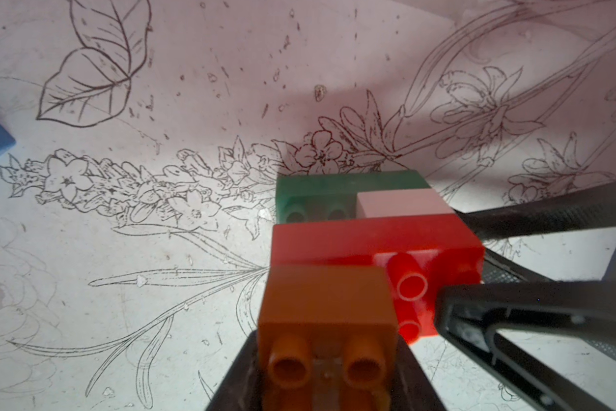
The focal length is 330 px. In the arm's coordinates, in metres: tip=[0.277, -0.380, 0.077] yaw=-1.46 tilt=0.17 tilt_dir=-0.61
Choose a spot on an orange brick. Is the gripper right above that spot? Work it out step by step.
Orange brick: at (326, 304)
Where the gripper would land: (329, 352)
Offset right in the image ≈ -0.001 m
Offset up in the image ≈ 0.024 m
Image right, in the arm's axes = (cos(yaw), sin(yaw)) = (cos(-1.46), sin(-1.46)) = (0.111, -0.994)
Image up, in the arm's axes = (-sin(yaw), cos(yaw)) = (0.994, 0.111)
Move = offset right × image right + offset up × image up = -0.001 × (0.111, -0.994) + 0.024 × (0.994, 0.111) = (0.024, 0.004) m
Target = tip + move = (0.277, -0.380) + (0.024, 0.004) = (0.301, -0.376) m
Length of the move = √(0.024² + 0.004²) = 0.024 m
Lined up (within 0.02 m)? 0.024 ≥ 0.02, so no
